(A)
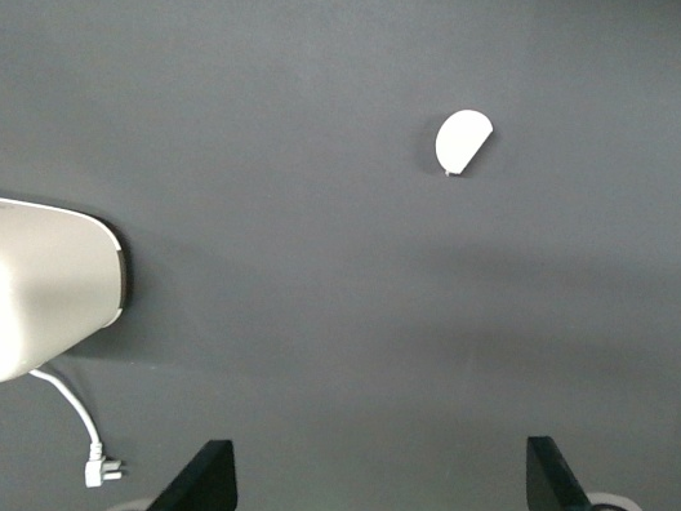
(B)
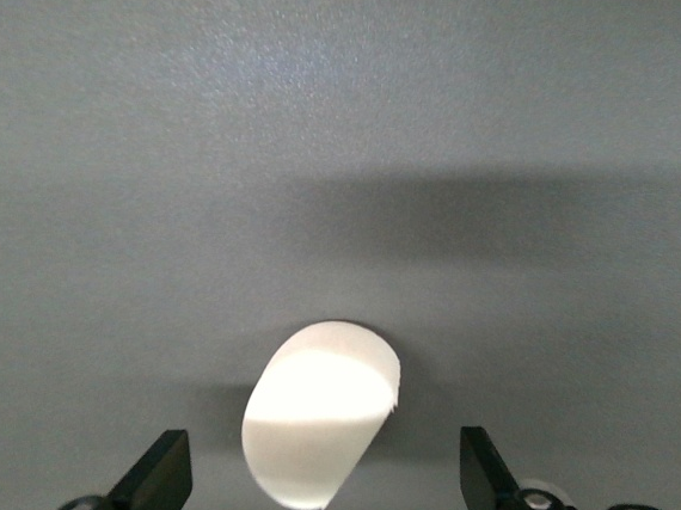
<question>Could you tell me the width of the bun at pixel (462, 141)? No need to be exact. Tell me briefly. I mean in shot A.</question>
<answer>Measured across, the bun at pixel (462, 141) comes to 2 in.</answer>
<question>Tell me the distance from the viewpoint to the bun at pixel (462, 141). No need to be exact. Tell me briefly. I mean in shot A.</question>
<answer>The distance from the camera to the bun at pixel (462, 141) is 19 in.</answer>
